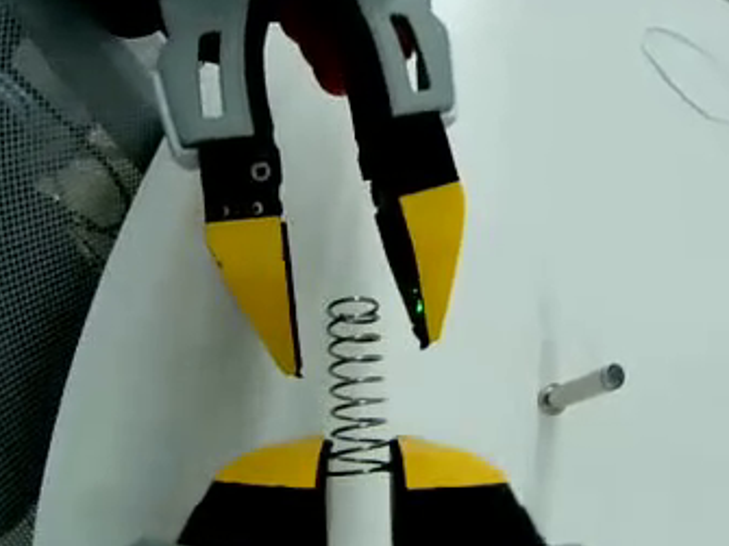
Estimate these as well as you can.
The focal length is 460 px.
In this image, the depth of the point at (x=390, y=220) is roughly 13.5 cm.
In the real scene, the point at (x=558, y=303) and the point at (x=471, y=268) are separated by 5.5 cm, point to point.
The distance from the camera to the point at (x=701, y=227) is 28.4 cm.
